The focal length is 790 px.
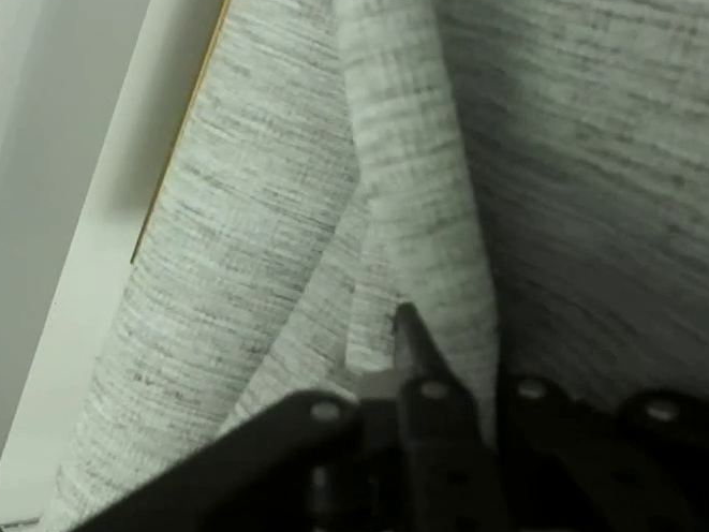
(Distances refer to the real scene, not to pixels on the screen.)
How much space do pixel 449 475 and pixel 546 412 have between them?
0.099 feet

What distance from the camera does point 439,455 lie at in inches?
4.07

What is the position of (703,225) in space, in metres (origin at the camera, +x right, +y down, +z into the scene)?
(0.058, -0.007, 0.136)

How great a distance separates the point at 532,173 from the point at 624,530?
0.265 ft

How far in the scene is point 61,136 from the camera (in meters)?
1.40

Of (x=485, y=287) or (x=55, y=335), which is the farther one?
(x=55, y=335)

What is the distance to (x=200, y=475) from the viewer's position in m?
0.10

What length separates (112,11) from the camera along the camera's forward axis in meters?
1.28

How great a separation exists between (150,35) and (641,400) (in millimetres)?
1234

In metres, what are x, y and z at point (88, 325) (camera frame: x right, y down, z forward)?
(-0.512, 0.115, 1.479)

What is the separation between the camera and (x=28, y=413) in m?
1.51

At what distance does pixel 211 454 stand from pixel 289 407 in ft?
0.05

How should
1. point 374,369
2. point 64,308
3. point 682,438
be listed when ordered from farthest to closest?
point 64,308 → point 374,369 → point 682,438

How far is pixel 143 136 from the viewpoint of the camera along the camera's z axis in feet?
4.36

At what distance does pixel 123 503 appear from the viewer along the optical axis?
0.323ft

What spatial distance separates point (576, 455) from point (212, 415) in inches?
5.02

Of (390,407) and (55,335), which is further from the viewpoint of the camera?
(55,335)

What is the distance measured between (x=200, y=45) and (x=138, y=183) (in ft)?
0.88

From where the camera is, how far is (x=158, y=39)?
1.25 meters

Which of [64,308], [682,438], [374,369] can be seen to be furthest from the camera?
[64,308]

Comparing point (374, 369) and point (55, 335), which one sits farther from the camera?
point (55, 335)

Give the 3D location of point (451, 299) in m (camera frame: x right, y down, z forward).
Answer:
(0.017, 0.006, 0.145)

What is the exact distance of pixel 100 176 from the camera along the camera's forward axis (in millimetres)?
1322
